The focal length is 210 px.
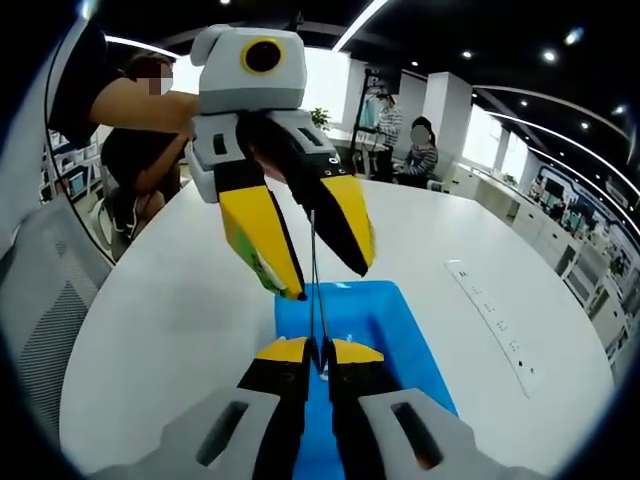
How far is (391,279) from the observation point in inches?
11.41

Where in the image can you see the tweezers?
(313, 319)

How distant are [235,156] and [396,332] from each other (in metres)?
0.198

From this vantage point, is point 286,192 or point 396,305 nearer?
point 396,305

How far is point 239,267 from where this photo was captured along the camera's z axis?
270 millimetres

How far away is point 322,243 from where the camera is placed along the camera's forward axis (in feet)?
1.120

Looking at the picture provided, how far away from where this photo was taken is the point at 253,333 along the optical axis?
0.633 feet

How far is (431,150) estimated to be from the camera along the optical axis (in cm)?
170.0

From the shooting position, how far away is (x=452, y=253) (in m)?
0.373

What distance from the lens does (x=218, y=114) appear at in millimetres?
111

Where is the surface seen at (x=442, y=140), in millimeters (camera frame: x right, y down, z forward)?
(2214, -1893, 3060)

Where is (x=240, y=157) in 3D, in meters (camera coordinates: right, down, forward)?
(-0.039, -0.042, 0.092)

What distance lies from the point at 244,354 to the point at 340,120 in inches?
171.32

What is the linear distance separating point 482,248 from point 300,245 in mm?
443

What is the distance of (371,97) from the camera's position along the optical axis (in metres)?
1.461

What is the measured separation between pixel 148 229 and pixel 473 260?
0.660 m

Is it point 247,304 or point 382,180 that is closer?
point 247,304

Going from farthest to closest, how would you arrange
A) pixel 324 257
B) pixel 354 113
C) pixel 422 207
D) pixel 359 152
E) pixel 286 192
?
pixel 354 113 > pixel 359 152 > pixel 422 207 > pixel 286 192 > pixel 324 257
